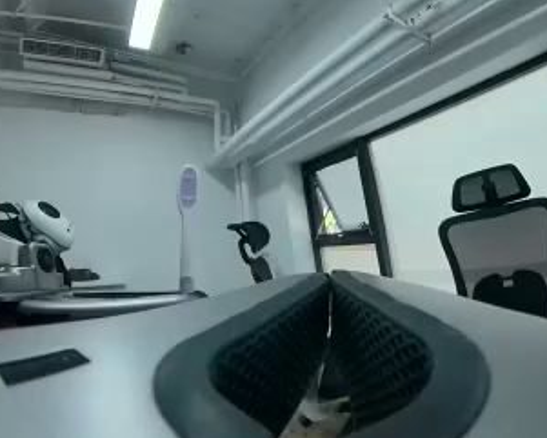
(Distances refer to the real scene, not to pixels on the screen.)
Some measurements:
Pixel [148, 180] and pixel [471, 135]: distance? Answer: 328.3 cm
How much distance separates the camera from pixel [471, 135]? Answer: 150.1 cm
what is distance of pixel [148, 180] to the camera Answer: 318.5 cm
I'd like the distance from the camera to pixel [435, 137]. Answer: 174.6 cm
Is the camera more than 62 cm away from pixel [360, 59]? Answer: yes
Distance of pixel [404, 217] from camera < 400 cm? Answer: yes
